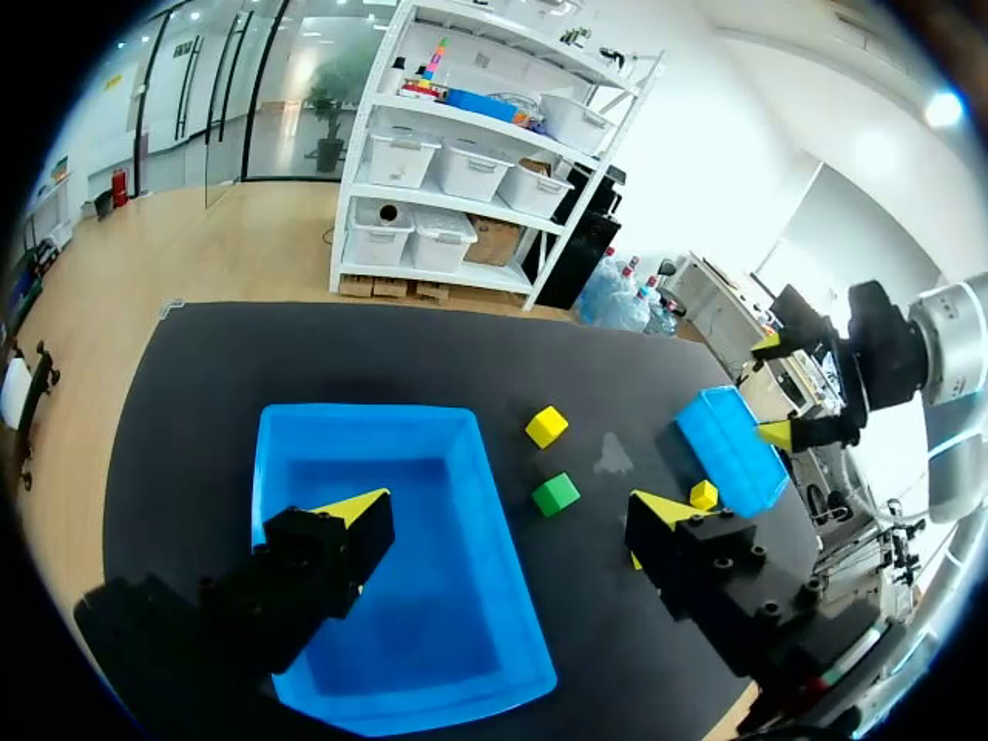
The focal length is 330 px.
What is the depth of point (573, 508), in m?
0.320
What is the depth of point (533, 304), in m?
1.874
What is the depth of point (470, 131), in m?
1.347
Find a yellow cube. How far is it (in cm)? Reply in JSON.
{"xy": [547, 425], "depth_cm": 34.8}
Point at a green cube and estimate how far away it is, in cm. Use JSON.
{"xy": [558, 493], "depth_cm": 29.4}
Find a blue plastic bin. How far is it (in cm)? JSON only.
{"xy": [746, 470], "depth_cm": 37.6}
